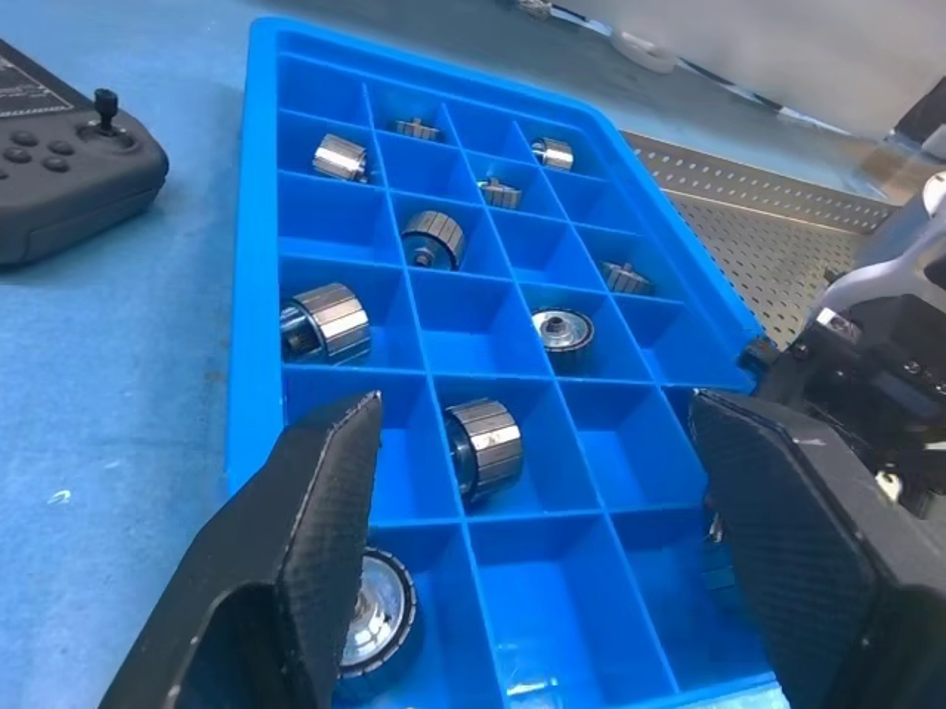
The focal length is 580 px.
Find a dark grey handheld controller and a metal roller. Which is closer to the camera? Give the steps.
Dark grey handheld controller: at (83, 166), depth ≈ 22.1 cm
Metal roller: at (484, 436), depth ≈ 19.6 cm
Depths: 19.6 < 22.1
Closer to the camera: metal roller
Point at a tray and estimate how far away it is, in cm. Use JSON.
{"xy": [563, 591], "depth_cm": 20.0}
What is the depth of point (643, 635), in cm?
17.2
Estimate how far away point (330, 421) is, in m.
0.084
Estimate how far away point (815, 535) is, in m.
0.068
